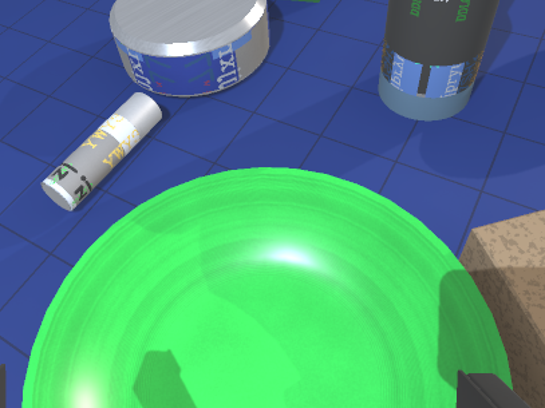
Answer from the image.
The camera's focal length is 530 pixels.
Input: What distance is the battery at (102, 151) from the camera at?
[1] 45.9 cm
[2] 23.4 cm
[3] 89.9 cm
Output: [2]
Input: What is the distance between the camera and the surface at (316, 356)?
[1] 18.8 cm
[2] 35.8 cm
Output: [1]
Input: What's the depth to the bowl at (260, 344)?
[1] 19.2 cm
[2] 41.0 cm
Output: [1]
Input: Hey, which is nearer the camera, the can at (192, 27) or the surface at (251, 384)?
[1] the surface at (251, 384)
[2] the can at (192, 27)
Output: [1]
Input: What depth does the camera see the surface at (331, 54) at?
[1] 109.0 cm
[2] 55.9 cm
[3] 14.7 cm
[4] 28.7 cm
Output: [4]
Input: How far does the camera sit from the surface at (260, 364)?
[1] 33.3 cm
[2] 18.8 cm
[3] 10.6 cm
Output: [2]
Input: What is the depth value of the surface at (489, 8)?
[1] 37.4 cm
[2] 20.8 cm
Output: [2]
